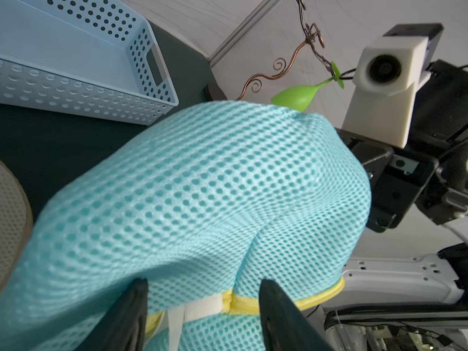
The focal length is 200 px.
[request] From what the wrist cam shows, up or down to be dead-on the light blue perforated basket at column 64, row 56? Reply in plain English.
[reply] For the jaws to point directly at the light blue perforated basket at column 64, row 56, the camera frame direction is up.
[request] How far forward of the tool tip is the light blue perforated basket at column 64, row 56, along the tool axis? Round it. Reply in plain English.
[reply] Looking down the gripper's axis, the fingertips are behind the light blue perforated basket at column 64, row 56 by 33 cm.
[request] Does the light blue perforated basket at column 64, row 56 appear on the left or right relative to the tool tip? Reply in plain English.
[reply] To reach the light blue perforated basket at column 64, row 56, the hand has to go left.
